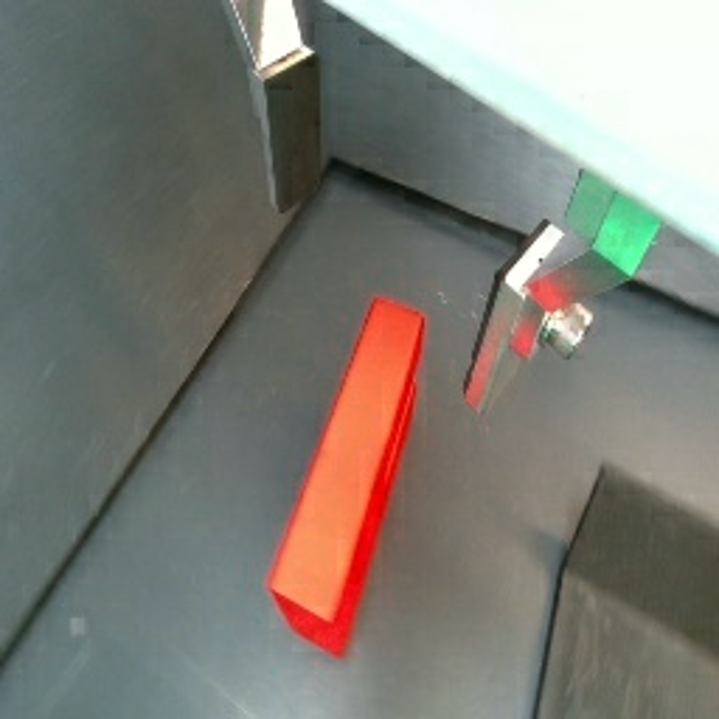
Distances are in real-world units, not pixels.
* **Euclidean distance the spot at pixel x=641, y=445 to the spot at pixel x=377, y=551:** 5.8 inches
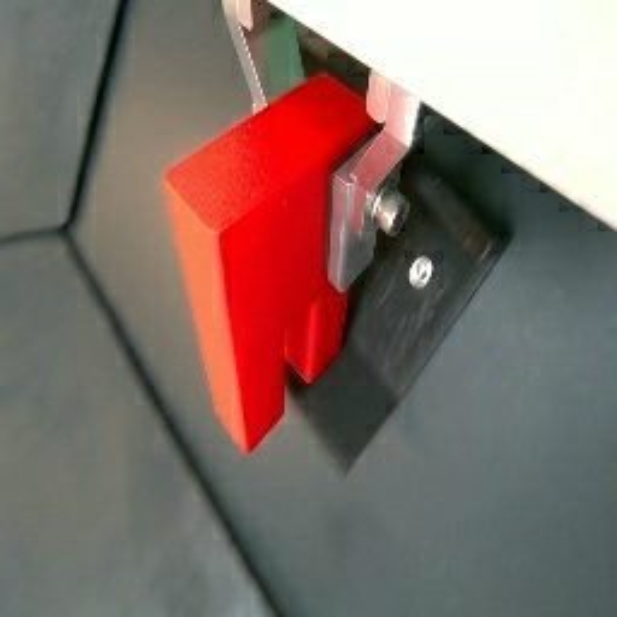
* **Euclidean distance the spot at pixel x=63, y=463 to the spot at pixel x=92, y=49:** 9.4 inches
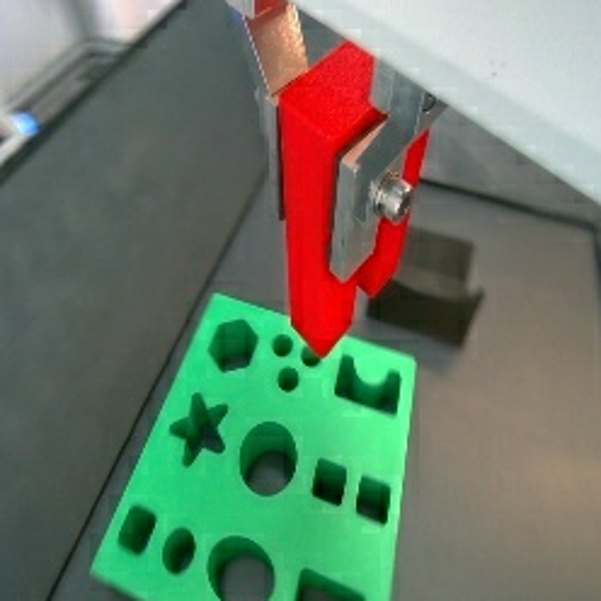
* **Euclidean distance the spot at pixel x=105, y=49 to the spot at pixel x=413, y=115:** 40.1 inches
